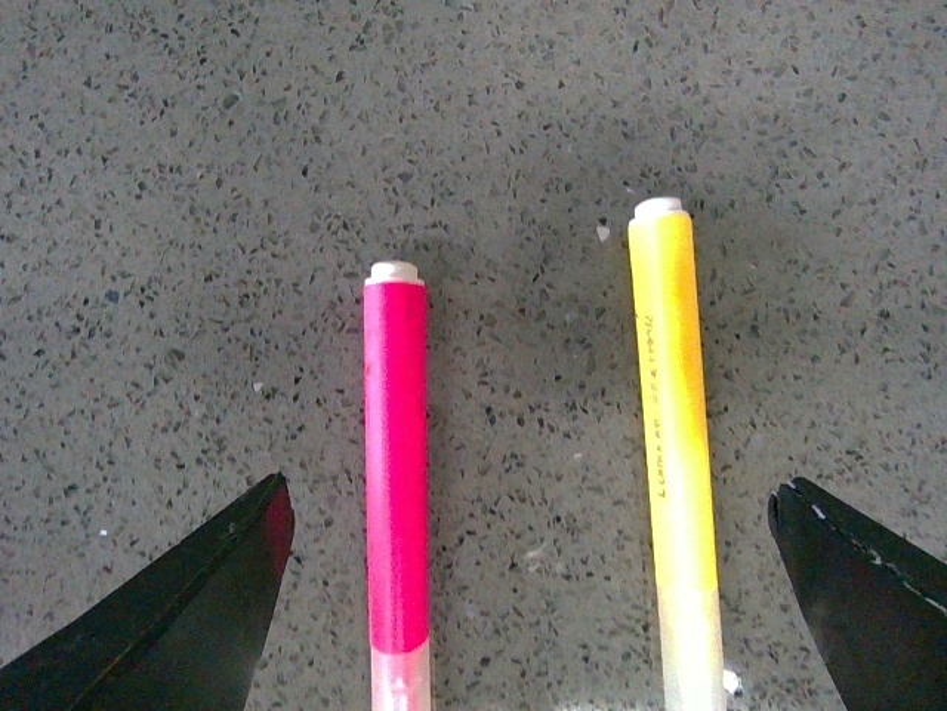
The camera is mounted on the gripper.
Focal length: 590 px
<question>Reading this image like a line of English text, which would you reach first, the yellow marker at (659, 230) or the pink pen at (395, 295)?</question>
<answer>the pink pen</answer>
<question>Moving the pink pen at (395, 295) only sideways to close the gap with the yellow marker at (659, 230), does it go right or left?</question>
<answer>right</answer>
